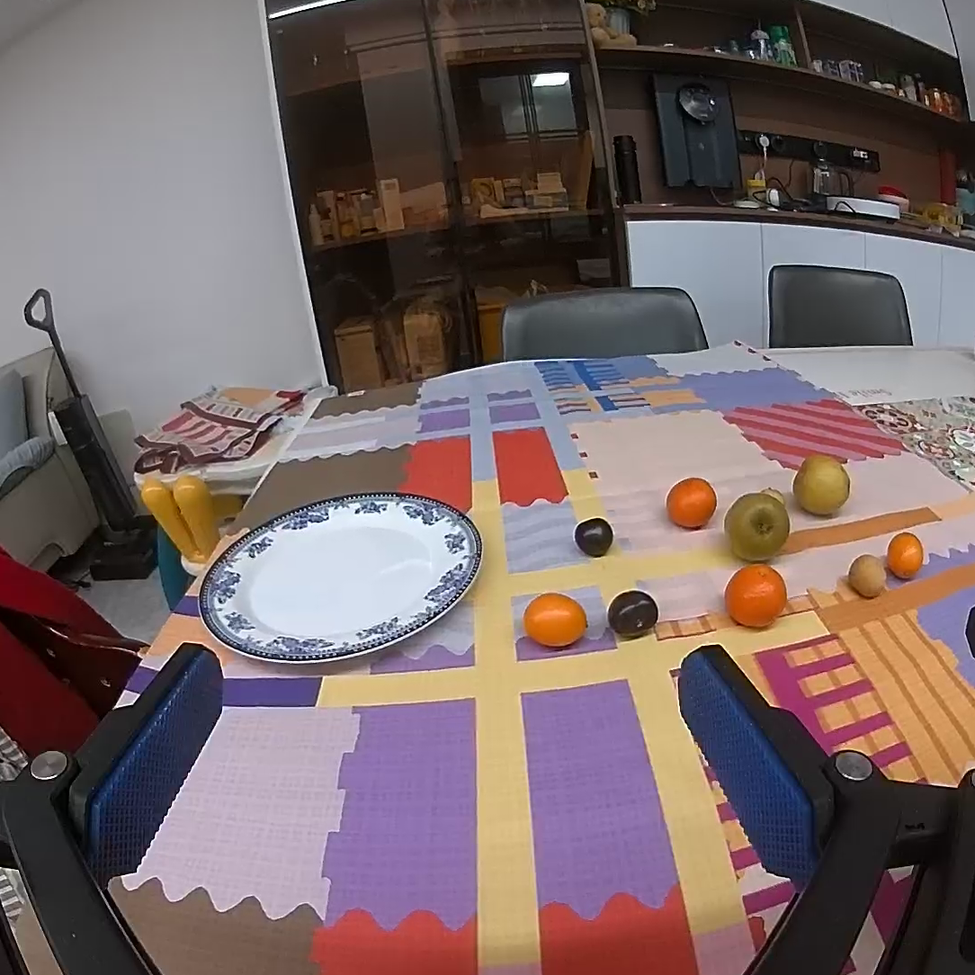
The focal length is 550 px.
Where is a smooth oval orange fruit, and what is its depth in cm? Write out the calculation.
Location: (554, 621)
Edge pixels: (523, 620), (586, 620)
Apparent size = 586 - 523 = 63 px
Physical size ≈ 3.8 cm
Depth = focal length * physical size / apparent size = 550 * 3.8 / 63 = 33.2 cm
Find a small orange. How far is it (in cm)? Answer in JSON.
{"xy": [759, 588], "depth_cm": 28.8}
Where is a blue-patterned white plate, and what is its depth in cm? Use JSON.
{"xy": [339, 576], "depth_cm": 41.2}
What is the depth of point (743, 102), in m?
1.322
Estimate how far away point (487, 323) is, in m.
1.423
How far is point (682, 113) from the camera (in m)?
1.319
